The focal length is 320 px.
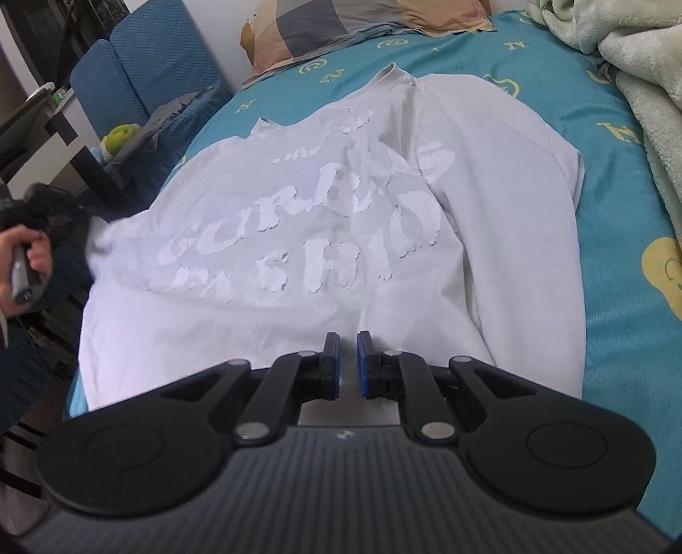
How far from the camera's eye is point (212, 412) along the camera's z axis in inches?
2.37

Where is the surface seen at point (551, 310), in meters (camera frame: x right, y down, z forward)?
(0.101, 0.022, 0.131)

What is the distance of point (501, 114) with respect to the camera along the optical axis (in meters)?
0.241

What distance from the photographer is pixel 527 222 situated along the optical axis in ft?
0.543

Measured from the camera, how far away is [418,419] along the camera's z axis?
0.194ft

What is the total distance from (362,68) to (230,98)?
811 mm

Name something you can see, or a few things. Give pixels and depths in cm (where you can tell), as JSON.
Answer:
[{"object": "bed", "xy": [617, 222]}, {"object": "pillow", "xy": [341, 30], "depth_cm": 65.0}, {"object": "pale grey shirt", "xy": [341, 222], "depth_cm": 22.1}, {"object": "rumpled green blanket", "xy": [617, 76]}]

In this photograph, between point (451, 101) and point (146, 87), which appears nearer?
point (451, 101)

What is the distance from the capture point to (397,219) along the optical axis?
19.9 cm

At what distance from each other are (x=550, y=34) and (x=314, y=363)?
2.452ft

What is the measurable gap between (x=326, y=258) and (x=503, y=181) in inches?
5.16

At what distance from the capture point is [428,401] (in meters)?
0.066

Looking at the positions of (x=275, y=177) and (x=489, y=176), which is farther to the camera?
(x=275, y=177)

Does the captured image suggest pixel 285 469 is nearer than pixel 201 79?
Yes

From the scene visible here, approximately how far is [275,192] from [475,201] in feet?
0.576

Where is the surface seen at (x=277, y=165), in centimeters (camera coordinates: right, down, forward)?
(-7.3, -10.8, 31.8)

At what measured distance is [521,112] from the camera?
0.766ft

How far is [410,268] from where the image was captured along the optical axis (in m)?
0.171
